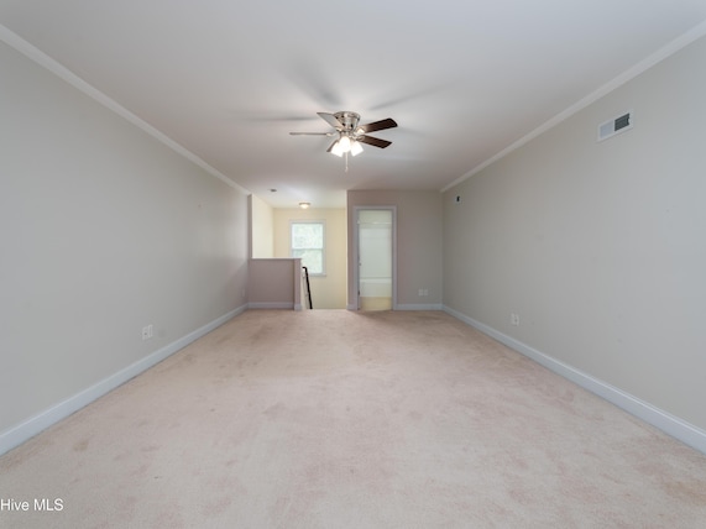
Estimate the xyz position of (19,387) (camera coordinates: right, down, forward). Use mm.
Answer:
(-1942, 714, 1786)

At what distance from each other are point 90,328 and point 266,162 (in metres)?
2.78

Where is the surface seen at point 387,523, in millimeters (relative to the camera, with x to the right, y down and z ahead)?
(141, 1066, 1301)

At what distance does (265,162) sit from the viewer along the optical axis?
13.9 feet

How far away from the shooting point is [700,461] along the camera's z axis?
1.72m

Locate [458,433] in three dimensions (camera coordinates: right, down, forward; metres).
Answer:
(0.65, 1.04, 1.96)

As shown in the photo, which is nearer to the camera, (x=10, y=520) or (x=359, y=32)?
(x=10, y=520)

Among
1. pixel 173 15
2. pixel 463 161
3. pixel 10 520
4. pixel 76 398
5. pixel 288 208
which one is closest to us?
pixel 10 520

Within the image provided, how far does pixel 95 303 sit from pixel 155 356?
96 cm

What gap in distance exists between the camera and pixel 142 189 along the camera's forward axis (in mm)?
2949

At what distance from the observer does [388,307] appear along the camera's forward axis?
656 centimetres

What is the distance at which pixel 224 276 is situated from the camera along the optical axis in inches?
199

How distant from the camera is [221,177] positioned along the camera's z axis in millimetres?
4860

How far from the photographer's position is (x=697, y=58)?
6.07 ft

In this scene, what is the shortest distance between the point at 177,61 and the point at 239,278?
4184 mm

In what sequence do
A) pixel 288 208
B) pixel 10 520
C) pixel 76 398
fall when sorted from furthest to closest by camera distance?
pixel 288 208
pixel 76 398
pixel 10 520

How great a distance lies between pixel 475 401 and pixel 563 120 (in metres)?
2.58

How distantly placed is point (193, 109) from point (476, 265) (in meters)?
4.06

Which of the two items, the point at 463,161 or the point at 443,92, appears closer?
the point at 443,92

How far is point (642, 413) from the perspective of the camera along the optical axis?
2147 millimetres

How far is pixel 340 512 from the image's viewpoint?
1351 millimetres

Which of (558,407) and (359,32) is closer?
(359,32)

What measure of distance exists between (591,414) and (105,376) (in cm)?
363
